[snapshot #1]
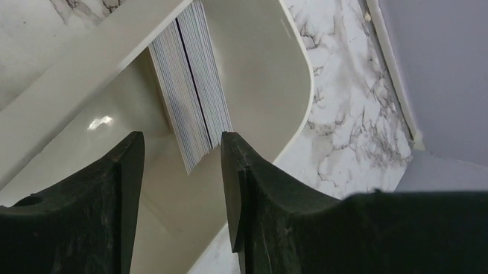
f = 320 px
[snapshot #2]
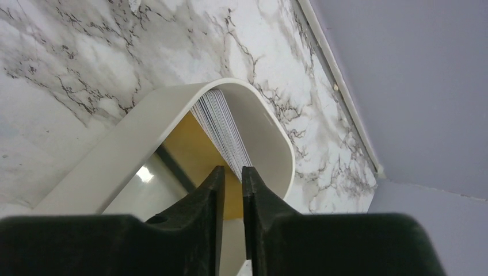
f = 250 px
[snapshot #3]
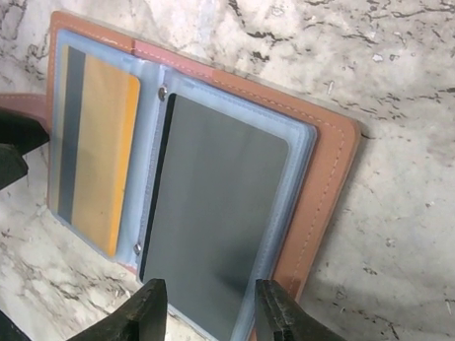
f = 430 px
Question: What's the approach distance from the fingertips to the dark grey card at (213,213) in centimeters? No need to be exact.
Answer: 3 centimetres.

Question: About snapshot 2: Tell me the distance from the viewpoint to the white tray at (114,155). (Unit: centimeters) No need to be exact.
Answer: 13 centimetres.

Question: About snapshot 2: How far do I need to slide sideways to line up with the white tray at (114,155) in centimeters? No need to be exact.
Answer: 6 centimetres left.

